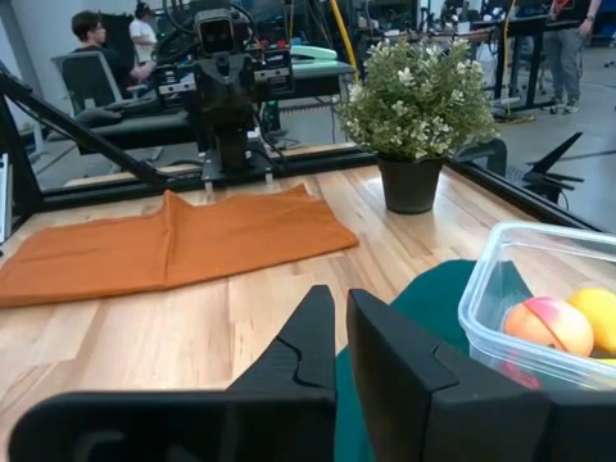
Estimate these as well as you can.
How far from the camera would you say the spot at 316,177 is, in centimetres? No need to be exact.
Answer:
Depth: 74 cm.
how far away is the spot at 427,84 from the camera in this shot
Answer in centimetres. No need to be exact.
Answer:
It's roughly 47 cm from the lens.
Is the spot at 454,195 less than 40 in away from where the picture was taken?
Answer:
yes
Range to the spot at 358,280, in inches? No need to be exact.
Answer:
I'd estimate 17 in.
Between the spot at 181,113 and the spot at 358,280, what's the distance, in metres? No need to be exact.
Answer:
Best guess: 0.85 m.
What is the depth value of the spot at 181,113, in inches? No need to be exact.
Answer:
It's 44 in away.
